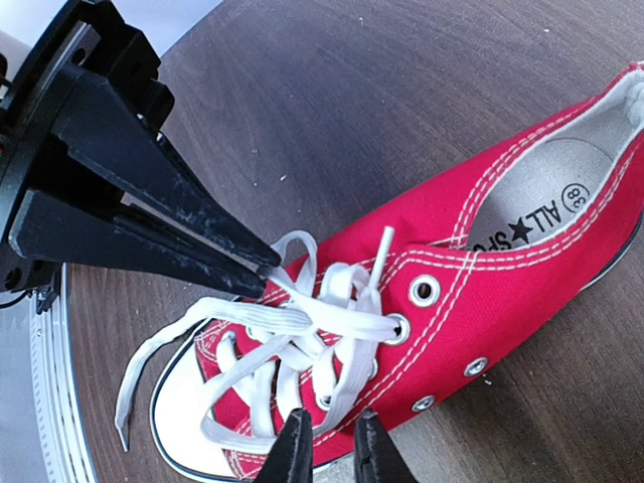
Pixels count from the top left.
What's the vertical misalignment between the gripper heading and the shoe near column 394, row 312, seen in the wrist cam?
Answer:
0.025 m up
how should the end effector move to reach the insole, relative to itself
Answer:
0.094 m to the right, 0.064 m up and 0.055 m forward
What side-to-side motion aligns the claw with the shoe near column 394, row 312?
Answer:
0.019 m to the right
Please tell me the depth of the shoe near column 394, row 312 as seen from the camera.
Answer:
0.103 m
